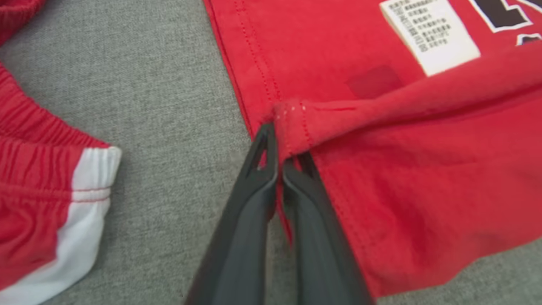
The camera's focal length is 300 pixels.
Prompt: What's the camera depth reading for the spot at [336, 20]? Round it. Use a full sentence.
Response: The distance between the lens and the spot at [336, 20] is 15 cm.

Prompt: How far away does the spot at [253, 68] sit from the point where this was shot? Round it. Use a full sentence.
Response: The depth at the spot at [253, 68] is 13 cm.

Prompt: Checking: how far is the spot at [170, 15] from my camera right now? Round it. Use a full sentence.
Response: The spot at [170, 15] sits 14 cm from the camera.

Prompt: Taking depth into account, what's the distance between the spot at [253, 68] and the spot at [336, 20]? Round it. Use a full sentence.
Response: The segment joining the spot at [253, 68] and the spot at [336, 20] has a length of 5 cm.

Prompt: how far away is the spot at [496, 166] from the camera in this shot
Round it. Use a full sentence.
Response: The distance from the camera to the spot at [496, 166] comes out to 12 cm.

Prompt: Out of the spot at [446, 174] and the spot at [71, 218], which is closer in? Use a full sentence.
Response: In the comparison between the spot at [446, 174] and the spot at [71, 218], the closer to the camera is the spot at [71, 218].

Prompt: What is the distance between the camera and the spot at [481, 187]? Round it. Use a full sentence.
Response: From the lens, the spot at [481, 187] is about 12 cm away.

